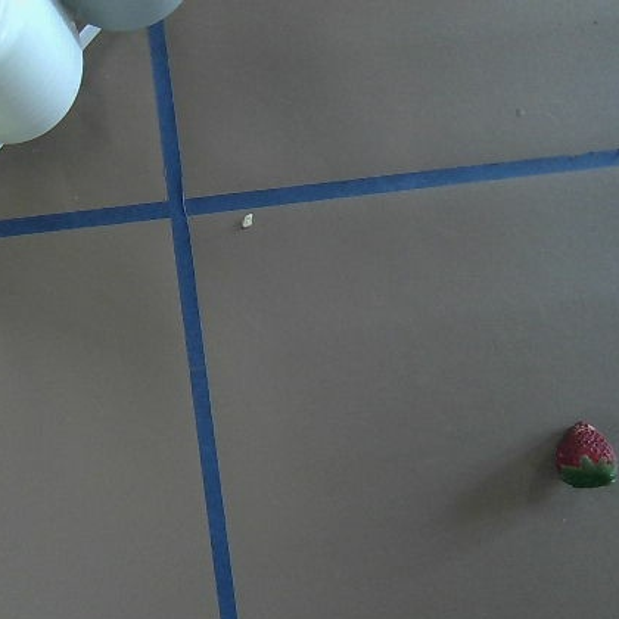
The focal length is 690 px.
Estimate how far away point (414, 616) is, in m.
0.40
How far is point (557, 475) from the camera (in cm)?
40.1
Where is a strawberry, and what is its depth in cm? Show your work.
Location: (585, 460)
Endpoints: (586, 423), (586, 487)
Span in the image = 487 - 423 = 64 px
Real span ≈ 3.6 cm
Depth = focal length × real span / span in the image = 690 × 3.6 / 64 = 38.8 cm
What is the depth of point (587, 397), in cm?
40.1
